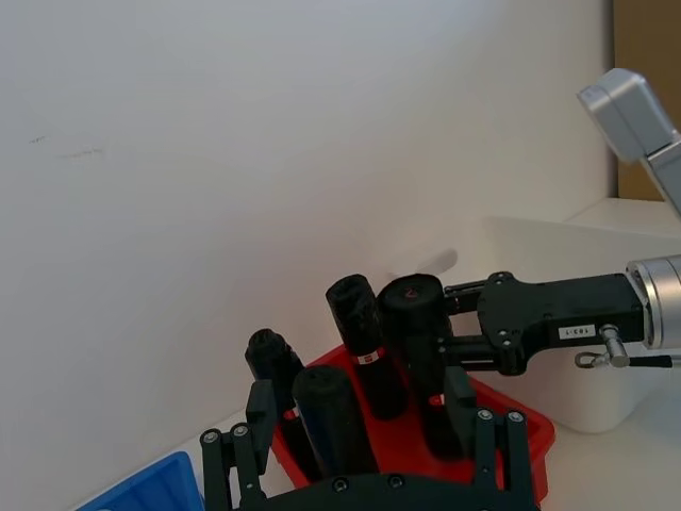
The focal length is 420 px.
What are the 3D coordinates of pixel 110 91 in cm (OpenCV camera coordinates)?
(-22.9, -15.6, 41.0)

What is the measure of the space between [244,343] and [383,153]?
0.310m

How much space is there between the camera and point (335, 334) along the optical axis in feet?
1.938

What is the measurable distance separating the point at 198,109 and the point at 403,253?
0.339 metres

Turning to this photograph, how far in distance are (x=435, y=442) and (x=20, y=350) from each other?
403 millimetres

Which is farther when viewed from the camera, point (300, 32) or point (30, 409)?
point (300, 32)

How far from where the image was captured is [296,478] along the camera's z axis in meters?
0.333

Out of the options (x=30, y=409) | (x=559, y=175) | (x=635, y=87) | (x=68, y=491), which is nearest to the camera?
(x=635, y=87)

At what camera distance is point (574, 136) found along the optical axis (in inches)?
29.89

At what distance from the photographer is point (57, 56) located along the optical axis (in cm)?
38.5

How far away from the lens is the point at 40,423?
0.429 metres

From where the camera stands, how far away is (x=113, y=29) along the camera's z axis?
1.318ft

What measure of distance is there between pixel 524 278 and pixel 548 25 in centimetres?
42.5

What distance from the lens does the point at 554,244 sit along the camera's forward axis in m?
0.525

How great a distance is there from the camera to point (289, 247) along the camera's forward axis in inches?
20.94

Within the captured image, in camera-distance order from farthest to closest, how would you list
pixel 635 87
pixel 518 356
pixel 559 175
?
1. pixel 559 175
2. pixel 518 356
3. pixel 635 87

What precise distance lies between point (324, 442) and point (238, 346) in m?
0.270

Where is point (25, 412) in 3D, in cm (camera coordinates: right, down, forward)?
(-32.1, 16.5, 42.0)

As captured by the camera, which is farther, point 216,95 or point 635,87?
point 216,95

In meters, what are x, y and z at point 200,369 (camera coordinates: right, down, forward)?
(-0.170, 0.145, 0.503)

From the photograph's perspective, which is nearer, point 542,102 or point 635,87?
point 635,87

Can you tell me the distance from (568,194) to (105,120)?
755 mm

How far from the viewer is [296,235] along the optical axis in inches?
20.99
